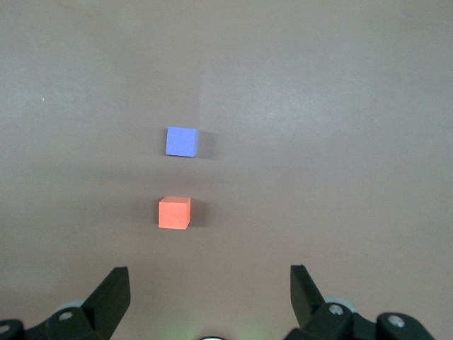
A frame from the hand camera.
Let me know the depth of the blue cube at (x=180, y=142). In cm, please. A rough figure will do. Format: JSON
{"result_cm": 59}
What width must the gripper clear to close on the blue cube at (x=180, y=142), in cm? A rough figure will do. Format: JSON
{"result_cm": 7}
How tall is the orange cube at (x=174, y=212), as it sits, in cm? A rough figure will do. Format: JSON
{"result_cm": 7}
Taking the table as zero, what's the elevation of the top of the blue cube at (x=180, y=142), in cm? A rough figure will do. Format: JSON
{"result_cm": 6}
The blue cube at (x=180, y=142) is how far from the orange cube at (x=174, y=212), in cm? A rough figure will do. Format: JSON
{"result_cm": 16}
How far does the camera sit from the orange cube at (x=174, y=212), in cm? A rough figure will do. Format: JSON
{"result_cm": 61}
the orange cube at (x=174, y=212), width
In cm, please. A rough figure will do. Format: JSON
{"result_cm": 7}
